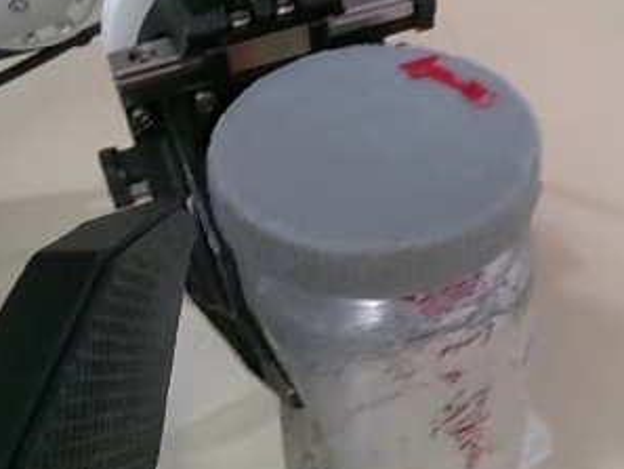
[request] I'd like to know the width of the grey lid. Give it in cm. Number only.
[reply] 4.7
[request] How far off is the grey lid from whoever took this picture, in cm? Number only.
[reply] 11.6
